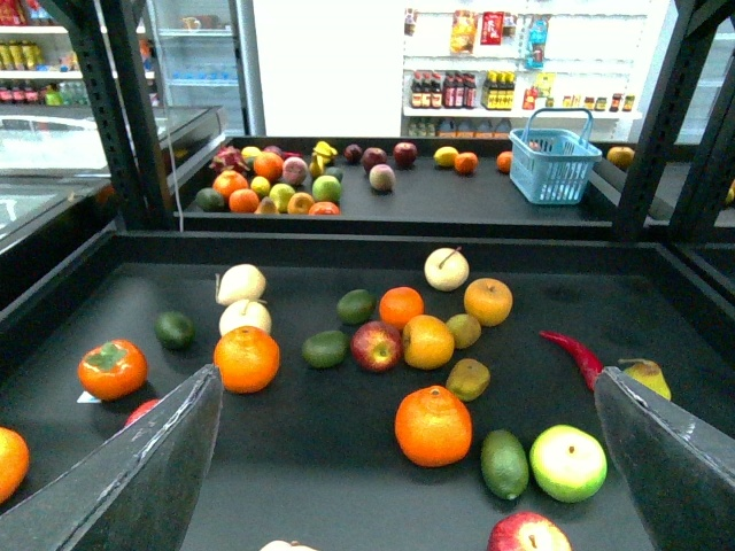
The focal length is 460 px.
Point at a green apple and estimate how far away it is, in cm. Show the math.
Position in the image: (567, 458)
Edges: (542, 488), (594, 437)
Apparent span = sqrt((594 - 542)^2 + (488 - 437)^2) = 73 px
Physical span: about 8.7 cm
Distance = focal length * physical span / apparent span = 460 * 8.7 / 73 = 54.8 cm
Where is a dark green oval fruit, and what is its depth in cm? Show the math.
Position in the image: (325, 349)
Edges: (302, 349), (348, 349)
Apparent span = 348 - 302 = 46 px
Physical span: about 7.2 cm
Distance = focal length * physical span / apparent span = 460 * 7.2 / 46 = 72.0 cm
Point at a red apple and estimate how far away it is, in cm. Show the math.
Position in the image: (376, 344)
Edges: (359, 328), (396, 364)
Apparent span = sqrt((396 - 359)^2 + (364 - 328)^2) = 52 px
Physical span: about 7.9 cm
Distance = focal length * physical span / apparent span = 460 * 7.9 / 52 = 69.9 cm
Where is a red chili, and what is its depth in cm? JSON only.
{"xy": [590, 366], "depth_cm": 68.9}
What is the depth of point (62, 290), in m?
0.841
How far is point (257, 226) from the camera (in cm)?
106.2
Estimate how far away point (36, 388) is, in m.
0.698
